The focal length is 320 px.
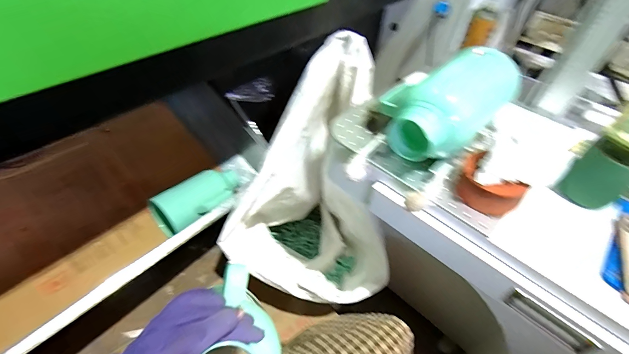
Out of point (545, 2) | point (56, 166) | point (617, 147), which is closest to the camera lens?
point (617, 147)

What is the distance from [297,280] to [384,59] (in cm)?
109.9

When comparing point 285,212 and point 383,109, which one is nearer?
point 383,109

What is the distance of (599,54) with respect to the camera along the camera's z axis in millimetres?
602

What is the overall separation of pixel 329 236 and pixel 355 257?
11.8 cm

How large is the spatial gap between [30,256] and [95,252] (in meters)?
0.15

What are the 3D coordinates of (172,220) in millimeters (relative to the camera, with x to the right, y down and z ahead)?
(-362, 110, 812)

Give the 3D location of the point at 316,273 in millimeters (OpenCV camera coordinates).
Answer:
(6, 246, 811)

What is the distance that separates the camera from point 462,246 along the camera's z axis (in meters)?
0.49

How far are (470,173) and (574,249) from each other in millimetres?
176

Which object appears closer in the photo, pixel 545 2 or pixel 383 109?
pixel 383 109

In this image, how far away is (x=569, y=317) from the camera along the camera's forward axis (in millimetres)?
419

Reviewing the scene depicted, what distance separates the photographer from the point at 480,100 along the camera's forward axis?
0.50 meters

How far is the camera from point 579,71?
2.070ft

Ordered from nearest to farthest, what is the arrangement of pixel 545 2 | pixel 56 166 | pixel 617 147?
pixel 617 147 < pixel 56 166 < pixel 545 2

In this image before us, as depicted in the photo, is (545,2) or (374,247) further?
(545,2)

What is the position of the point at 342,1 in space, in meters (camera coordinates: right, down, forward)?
(0.080, -0.495, 0.901)

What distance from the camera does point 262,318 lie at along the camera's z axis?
1.228ft

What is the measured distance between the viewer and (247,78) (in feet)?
3.36

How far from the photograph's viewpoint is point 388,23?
4.475ft

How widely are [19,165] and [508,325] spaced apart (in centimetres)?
113.7

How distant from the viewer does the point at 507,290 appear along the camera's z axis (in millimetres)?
453

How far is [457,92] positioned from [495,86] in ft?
0.19
